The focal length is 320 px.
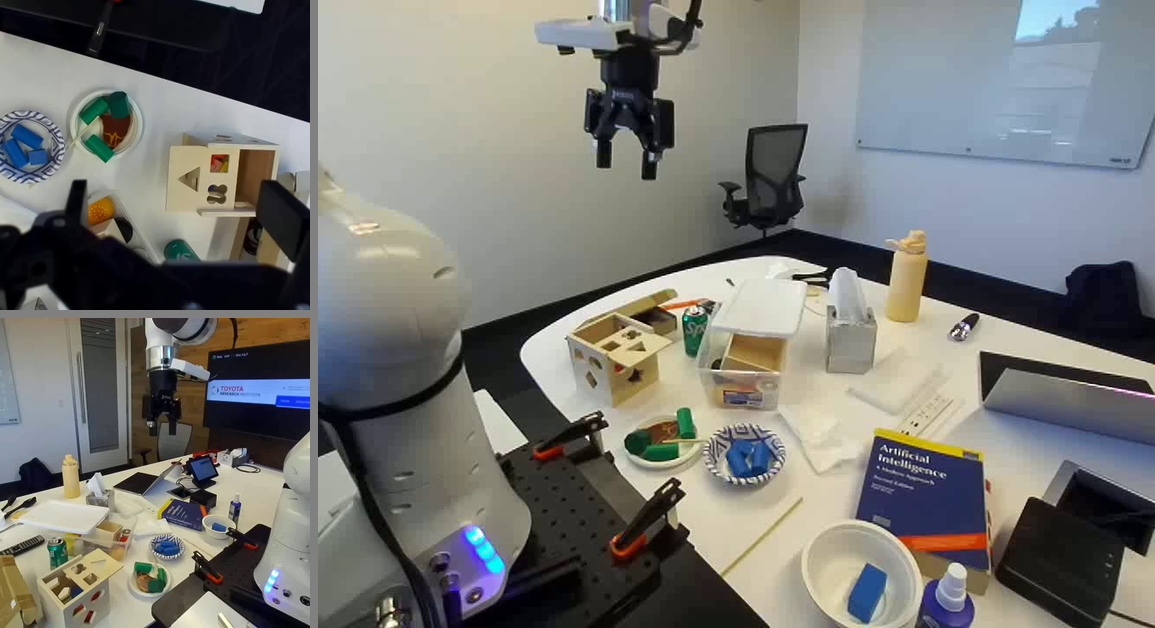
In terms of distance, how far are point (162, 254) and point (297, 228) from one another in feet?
2.231

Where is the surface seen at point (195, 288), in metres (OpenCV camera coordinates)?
(0.010, 0.034, 0.081)

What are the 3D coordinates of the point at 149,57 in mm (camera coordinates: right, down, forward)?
(-29, -472, 1548)

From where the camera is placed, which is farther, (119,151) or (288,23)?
(288,23)

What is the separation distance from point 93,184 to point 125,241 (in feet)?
0.481

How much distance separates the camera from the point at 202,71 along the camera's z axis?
1622 mm

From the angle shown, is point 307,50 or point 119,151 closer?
point 119,151

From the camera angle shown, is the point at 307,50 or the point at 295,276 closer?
the point at 295,276

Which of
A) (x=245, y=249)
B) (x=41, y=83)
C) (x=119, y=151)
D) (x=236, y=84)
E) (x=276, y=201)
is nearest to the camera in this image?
(x=276, y=201)

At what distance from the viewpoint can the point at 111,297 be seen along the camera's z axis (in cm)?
8.7

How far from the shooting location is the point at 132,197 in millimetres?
734

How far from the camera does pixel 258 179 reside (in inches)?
27.56

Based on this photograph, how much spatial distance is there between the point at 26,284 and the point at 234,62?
1686mm

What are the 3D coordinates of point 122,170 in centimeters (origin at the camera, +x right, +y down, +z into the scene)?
(-7.5, 3.6, 71.5)

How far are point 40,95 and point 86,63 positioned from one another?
0.115 meters

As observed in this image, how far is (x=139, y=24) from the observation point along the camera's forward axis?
64.4 centimetres

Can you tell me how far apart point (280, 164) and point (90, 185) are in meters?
0.470

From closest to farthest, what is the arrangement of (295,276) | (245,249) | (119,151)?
(295,276) → (119,151) → (245,249)

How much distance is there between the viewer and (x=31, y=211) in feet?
2.204

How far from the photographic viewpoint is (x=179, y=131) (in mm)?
727

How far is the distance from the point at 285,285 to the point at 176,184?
21.58 inches

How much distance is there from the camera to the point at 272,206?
0.155 meters

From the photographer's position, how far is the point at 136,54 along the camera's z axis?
1.496 metres
